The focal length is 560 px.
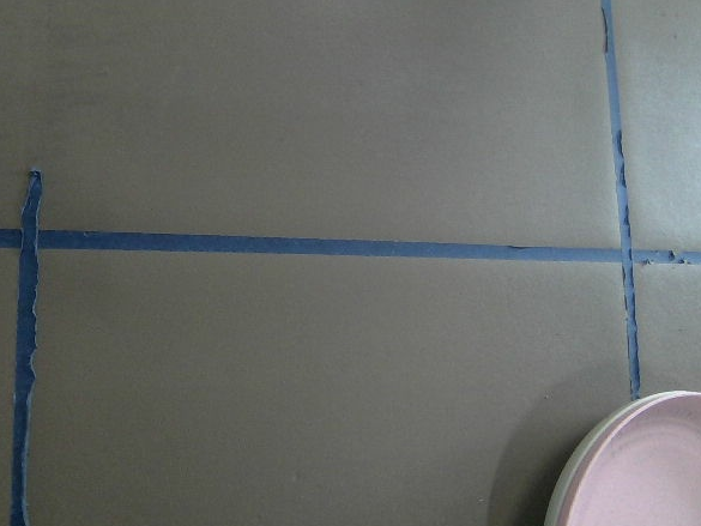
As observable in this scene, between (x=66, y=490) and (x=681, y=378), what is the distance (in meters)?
0.430

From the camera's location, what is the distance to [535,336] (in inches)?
15.38

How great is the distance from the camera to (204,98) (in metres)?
0.329

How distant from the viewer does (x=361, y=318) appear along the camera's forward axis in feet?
1.142

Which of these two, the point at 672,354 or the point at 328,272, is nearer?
the point at 328,272

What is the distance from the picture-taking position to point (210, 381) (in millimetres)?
313

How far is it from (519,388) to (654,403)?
0.089m

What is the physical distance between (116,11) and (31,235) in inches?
5.37

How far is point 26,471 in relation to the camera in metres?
0.278

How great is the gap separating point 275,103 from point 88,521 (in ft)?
0.839

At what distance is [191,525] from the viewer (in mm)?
301

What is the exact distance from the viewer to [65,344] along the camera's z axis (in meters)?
0.290

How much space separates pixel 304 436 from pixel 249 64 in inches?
8.95

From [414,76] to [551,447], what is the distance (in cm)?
27.2

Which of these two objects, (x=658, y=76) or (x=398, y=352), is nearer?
(x=398, y=352)

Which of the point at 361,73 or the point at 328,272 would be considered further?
the point at 361,73

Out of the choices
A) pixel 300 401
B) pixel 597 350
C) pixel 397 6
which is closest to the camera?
pixel 300 401

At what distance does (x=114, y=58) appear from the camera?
31.4cm

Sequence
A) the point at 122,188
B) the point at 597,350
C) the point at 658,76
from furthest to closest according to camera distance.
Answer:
the point at 658,76 > the point at 597,350 > the point at 122,188

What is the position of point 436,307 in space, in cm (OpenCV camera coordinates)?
(5.7, 2.9, 36.7)

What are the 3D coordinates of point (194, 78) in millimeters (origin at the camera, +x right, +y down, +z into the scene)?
(-92, -109, 329)

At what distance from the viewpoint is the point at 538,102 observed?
0.414 metres

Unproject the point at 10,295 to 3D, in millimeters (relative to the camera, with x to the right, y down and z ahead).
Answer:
(-175, 17, 284)
